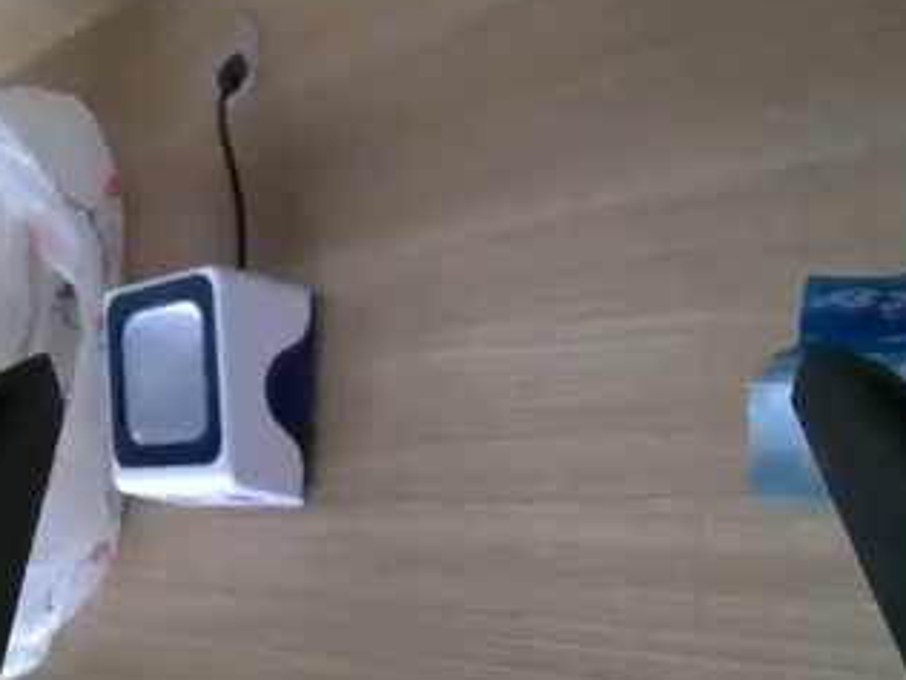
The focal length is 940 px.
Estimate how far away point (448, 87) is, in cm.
49.7
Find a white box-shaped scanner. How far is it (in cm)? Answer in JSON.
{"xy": [213, 345], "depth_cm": 46.9}
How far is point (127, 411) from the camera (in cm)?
51.5
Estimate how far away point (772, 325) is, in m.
0.369
